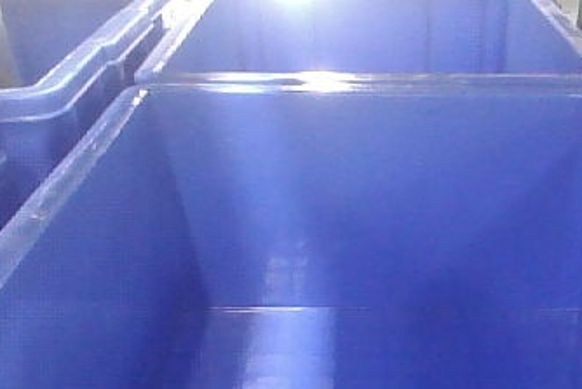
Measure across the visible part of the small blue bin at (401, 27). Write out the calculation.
Actual size ≈ 32.7 cm
Endpoints: (181, 24), (576, 30)
Apparent size = √((576 − 181)² + (30 − 24)²) = 395 px
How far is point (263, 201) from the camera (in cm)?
59.7
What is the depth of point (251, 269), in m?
0.621
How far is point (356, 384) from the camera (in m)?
0.553
